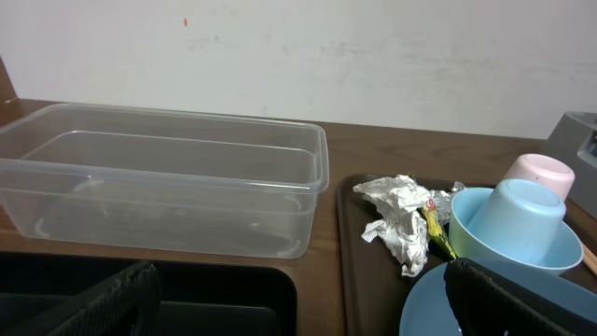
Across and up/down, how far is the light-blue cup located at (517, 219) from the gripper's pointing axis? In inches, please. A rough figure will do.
Right 8in, down 4in.
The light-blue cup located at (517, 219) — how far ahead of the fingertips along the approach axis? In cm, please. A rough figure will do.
16cm.
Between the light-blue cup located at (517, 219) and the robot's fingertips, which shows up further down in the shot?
The robot's fingertips.
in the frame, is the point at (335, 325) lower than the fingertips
Yes.
